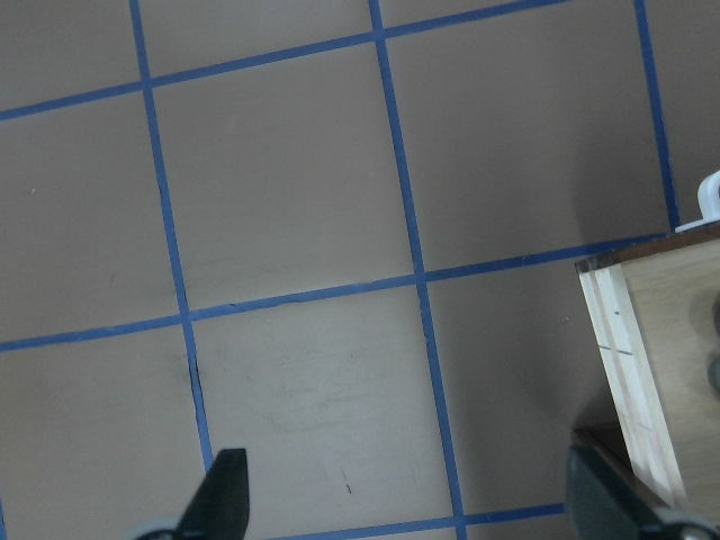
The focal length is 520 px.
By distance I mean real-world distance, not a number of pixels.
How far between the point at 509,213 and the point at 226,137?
0.289 m

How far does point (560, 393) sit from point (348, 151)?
310 millimetres

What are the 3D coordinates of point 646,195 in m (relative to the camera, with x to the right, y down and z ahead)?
(0.262, -0.069, 0.485)

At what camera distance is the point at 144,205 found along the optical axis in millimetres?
532

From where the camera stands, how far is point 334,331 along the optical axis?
0.515 m

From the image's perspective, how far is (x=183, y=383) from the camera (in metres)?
0.531

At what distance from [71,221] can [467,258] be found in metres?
0.408

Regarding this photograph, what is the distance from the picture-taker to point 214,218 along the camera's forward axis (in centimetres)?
52.5

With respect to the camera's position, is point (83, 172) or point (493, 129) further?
point (83, 172)

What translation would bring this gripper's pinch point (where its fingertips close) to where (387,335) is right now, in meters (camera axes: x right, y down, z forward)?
(0.010, 0.007, 0.350)

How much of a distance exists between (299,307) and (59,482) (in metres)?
0.319

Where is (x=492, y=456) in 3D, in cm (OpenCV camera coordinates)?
(12.3, 18.1, 50.2)

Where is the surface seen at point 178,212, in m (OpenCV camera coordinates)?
(-0.190, -0.058, 0.529)

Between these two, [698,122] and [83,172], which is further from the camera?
[83,172]

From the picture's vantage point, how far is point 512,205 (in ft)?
1.629

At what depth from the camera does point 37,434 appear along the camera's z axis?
0.547 meters

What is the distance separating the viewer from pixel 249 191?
20.52 inches

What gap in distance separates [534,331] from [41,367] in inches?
19.95

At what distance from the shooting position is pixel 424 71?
19.78 inches

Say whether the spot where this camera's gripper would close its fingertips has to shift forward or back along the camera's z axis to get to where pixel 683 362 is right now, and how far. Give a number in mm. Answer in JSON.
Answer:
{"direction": "forward", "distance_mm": 209}

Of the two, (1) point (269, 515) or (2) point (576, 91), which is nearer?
(2) point (576, 91)

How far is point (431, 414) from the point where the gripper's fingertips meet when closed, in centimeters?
36.1

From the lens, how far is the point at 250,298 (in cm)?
52.3

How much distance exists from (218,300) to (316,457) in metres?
0.185

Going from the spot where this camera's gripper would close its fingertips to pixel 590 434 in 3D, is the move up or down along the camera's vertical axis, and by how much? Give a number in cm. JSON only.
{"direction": "down", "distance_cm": 9.1}
